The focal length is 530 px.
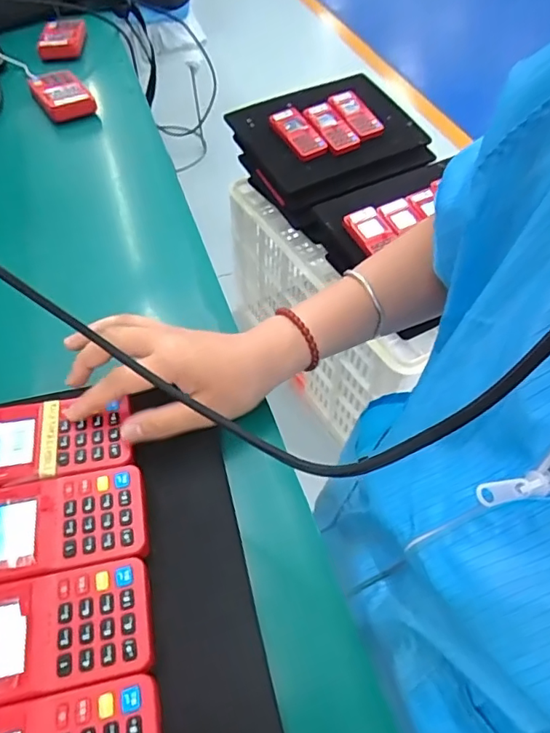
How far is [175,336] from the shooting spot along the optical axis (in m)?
0.38

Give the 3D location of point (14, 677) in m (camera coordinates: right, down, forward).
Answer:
(-0.135, 0.161, 0.275)

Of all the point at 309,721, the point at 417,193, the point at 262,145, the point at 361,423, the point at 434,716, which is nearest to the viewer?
the point at 434,716

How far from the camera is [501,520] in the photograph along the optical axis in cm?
23.5

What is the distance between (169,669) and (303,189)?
841 millimetres

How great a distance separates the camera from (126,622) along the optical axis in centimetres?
29.3

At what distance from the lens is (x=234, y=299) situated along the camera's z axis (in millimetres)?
1539

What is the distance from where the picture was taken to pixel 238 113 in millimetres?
1041

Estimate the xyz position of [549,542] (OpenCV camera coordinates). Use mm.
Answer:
(114, 73, 219)

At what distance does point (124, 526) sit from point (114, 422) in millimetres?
79

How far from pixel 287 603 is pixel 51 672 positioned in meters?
0.36

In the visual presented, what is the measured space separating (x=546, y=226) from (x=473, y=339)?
0.211 feet

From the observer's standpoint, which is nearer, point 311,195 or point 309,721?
point 309,721

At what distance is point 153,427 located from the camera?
14.08 inches

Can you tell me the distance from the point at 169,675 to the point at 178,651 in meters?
0.01

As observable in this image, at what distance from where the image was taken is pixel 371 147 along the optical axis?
1010 millimetres

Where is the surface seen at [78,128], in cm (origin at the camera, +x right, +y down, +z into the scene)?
(-25.8, -31.3, 69.7)

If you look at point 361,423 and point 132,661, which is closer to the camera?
point 132,661

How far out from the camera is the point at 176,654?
29.9 centimetres

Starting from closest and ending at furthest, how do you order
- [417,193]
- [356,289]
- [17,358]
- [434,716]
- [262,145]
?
[434,716]
[356,289]
[17,358]
[417,193]
[262,145]

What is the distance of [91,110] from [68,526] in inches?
22.95

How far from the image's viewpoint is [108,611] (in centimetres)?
29.5

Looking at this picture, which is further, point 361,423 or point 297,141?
point 297,141
